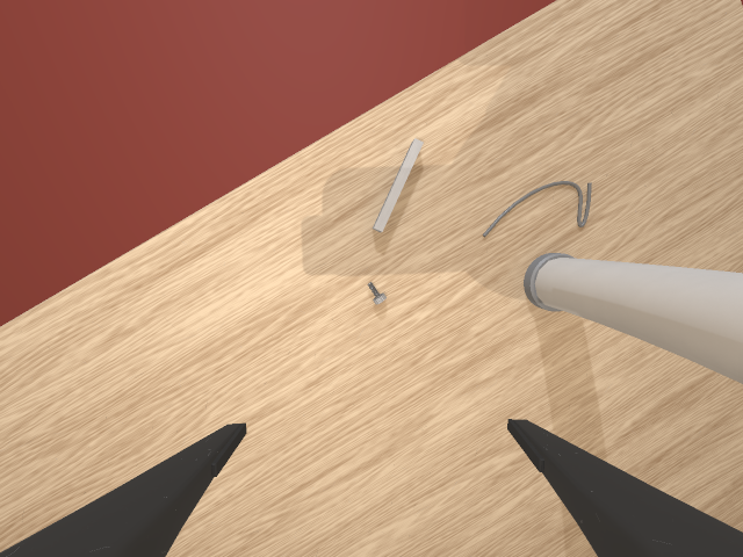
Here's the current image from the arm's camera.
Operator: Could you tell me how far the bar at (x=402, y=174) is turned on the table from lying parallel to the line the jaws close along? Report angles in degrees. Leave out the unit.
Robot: 64
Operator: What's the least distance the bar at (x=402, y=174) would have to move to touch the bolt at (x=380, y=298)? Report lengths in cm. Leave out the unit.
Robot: 7.3
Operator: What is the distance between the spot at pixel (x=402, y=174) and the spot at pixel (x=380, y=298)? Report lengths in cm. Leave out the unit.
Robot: 17.5
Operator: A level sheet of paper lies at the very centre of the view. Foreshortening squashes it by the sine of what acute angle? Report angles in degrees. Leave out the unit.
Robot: 81
